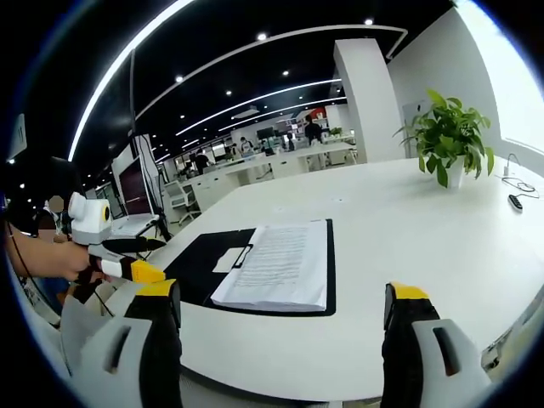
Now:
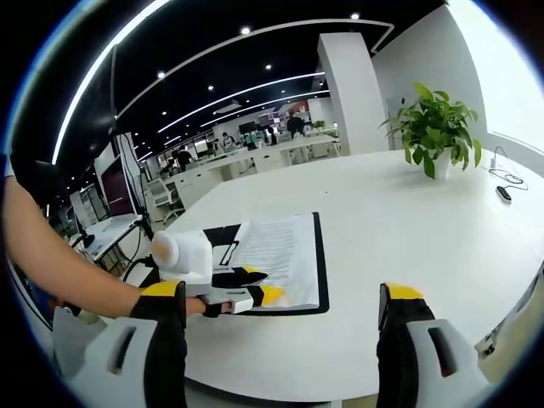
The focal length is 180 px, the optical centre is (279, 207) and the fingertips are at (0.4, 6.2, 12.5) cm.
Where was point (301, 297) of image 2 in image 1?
[310, 300]
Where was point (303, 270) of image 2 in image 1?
[313, 274]
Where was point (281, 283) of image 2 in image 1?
[291, 284]
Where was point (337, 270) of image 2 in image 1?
[346, 275]
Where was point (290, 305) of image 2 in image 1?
[298, 307]
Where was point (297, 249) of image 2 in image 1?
[309, 253]
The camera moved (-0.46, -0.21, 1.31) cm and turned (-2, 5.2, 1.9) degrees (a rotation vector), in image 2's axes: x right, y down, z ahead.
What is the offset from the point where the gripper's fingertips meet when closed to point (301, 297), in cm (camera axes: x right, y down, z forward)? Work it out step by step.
In image 1: (310, 300)
Lens distortion: too large to triangulate
Depth by eye ≈ 24.9 cm
Right of the camera ≈ 3.5 cm
Down from the camera ≈ 13.8 cm
From the fingertips = (right, down, depth) − fingertips = (3.5, 13.8, 24.9) − (0.4, 6.2, 12.5) = (3.1, 7.6, 12.4) cm
Is that point where the fingertips would close? no
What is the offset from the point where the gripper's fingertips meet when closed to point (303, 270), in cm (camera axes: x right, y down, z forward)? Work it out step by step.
In image 1: (313, 274)
Lens distortion: small
Without the rotation = (313, 274) rotated by (2, -5.2, -1.9) degrees = (298, 265)
Shift in x = 298 − 303 = -5 px, too small to triangulate
Depth by eye ≈ 30.3 cm
Right of the camera ≈ 4.4 cm
Down from the camera ≈ 11.2 cm
From the fingertips = (right, down, depth) − fingertips = (4.4, 11.2, 30.3) − (0.4, 6.2, 12.5) = (4.0, 5.0, 17.8) cm
Is that point where the fingertips would close? no
